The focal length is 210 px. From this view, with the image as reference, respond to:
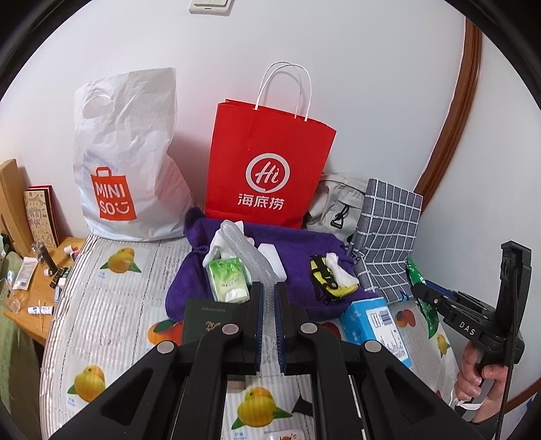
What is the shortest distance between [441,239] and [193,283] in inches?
30.36

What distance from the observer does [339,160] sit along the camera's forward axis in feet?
1.721

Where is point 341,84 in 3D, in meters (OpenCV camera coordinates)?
(0.179, -0.364, 0.381)

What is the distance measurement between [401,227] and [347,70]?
43.8 centimetres

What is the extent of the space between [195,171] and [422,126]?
27.90 inches

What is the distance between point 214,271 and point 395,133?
61.2 centimetres

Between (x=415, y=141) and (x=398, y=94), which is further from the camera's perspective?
(x=415, y=141)

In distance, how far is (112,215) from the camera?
0.291m

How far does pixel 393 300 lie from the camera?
397 mm

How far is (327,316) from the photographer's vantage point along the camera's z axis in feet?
1.128

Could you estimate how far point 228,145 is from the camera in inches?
13.40

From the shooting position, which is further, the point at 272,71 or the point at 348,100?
the point at 348,100

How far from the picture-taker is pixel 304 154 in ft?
1.221

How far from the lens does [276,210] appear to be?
0.447 metres

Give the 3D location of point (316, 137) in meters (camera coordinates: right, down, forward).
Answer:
(0.094, -0.184, 0.354)

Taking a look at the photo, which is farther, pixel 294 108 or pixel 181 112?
pixel 294 108

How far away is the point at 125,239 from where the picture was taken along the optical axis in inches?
13.89

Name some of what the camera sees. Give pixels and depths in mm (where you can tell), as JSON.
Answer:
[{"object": "thin clear pouch", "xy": [237, 242]}, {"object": "green tissue pack", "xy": [227, 281], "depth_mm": 323}, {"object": "purple knit cloth", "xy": [298, 244], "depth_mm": 481}, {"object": "small yellow pouch", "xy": [333, 281], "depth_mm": 388}, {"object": "crinkled white plastic bag", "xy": [125, 152], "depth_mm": 231}, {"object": "red paper bag", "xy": [267, 162], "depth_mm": 373}]
